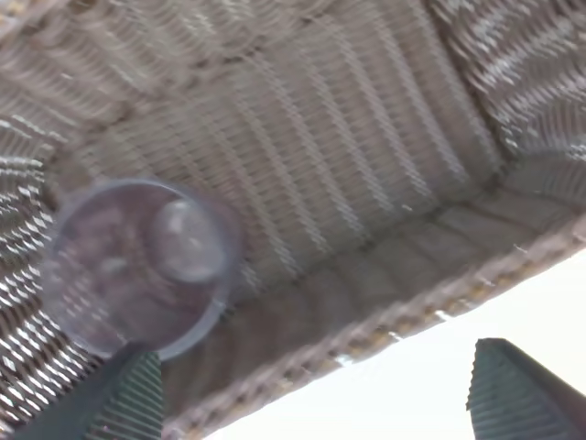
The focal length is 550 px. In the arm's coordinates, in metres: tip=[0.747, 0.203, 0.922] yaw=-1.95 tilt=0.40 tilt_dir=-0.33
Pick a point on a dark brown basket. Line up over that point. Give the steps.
Dark brown basket: pixel (366, 156)
Going straight down, the gripper lands at: (310, 280)
Gap right in the picture ≈ 0.032 m
Gap up in the picture ≈ 0.066 m
Picture right, in the arm's axes = (cos(yaw), sin(yaw)) = (cos(-1.95), sin(-1.95)) = (-0.370, -0.929)
Picture up, in the arm's axes = (-sin(yaw), cos(yaw)) = (0.929, -0.370)
Move = gap right × picture right + gap up × picture up = 0.032 × (-0.370, -0.929) + 0.066 × (0.929, -0.370) = (0.049, -0.054) m
Target = tip + move = (0.747, 0.203) + (0.049, -0.054) = (0.796, 0.149) m
Distance to move = √(0.049² + (-0.054)²) = 0.073 m
Lined up before moving (within 0.02 m)? 0.073 ≥ 0.02, so no
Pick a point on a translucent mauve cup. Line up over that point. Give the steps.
Translucent mauve cup: pixel (136, 265)
Going straight down, the gripper lands at: (310, 280)
Gap right in the picture ≈ -0.094 m
Gap up in the picture ≈ 0.008 m
Picture right, in the arm's axes = (cos(yaw), sin(yaw)) = (cos(-1.95), sin(-1.95)) = (-0.370, -0.929)
Picture up, in the arm's axes = (-sin(yaw), cos(yaw)) = (0.929, -0.370)
Move = gap right × picture right + gap up × picture up = -0.094 × (-0.370, -0.929) + 0.008 × (0.929, -0.370) = (0.042, 0.084) m
Target = tip + move = (0.747, 0.203) + (0.042, 0.084) = (0.789, 0.287) m
Distance to move = √(0.042² + 0.084²) = 0.094 m
Lined up before moving (within 0.02 m)? 0.094 ≥ 0.02, so no
